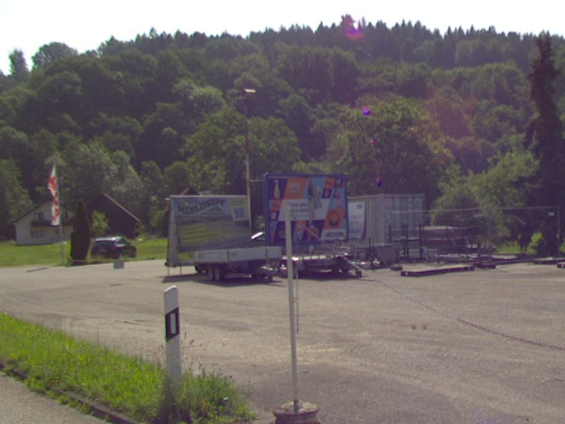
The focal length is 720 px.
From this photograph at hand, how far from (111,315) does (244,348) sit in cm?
695

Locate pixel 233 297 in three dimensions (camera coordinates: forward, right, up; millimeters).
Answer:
(19268, -1232, -2195)

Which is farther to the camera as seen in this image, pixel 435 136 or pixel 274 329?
pixel 435 136

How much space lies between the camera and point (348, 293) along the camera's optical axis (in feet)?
61.5

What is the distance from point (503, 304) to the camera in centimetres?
1423

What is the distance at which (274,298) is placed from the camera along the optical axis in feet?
59.8

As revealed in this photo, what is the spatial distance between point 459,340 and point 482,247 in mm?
19600

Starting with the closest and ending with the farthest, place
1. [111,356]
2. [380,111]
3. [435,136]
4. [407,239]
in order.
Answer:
[111,356] → [407,239] → [380,111] → [435,136]

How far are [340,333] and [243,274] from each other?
1261cm

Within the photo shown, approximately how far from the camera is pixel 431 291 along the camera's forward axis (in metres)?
18.0

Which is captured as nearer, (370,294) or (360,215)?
(370,294)

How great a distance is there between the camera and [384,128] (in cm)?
6575

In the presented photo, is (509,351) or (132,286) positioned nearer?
(509,351)

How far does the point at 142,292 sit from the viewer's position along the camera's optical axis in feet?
73.8

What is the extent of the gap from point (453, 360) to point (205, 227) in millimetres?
19894

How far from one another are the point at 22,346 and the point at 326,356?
441 centimetres

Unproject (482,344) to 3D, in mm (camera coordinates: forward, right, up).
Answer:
(9704, 2773, -1791)

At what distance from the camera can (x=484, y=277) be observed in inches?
816

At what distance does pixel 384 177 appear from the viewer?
63.3 metres

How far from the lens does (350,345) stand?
1032 cm

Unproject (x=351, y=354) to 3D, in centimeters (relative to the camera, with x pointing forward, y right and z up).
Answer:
(968, 95, -187)

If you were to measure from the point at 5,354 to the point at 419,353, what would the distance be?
18.6 feet

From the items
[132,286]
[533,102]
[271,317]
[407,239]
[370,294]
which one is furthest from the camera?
[407,239]
